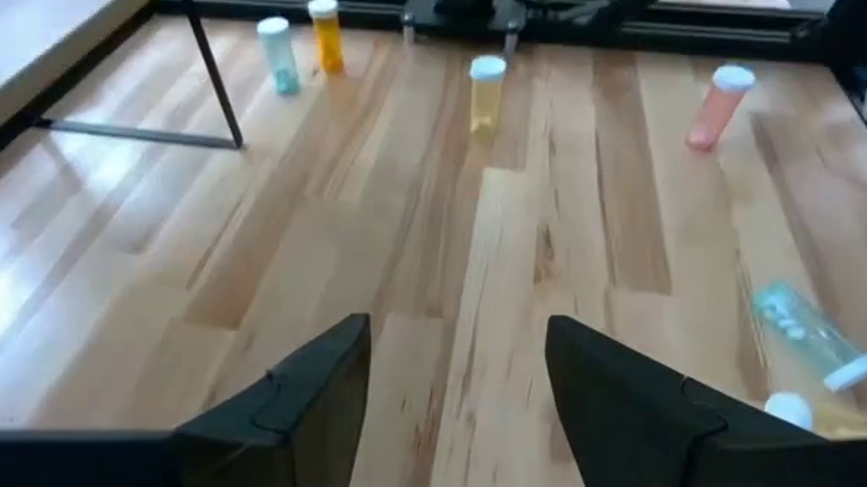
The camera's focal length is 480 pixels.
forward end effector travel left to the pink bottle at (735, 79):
10.8 inches
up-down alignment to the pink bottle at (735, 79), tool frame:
2.3 inches up
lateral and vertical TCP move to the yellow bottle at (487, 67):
1.5 inches right, 2.5 inches up
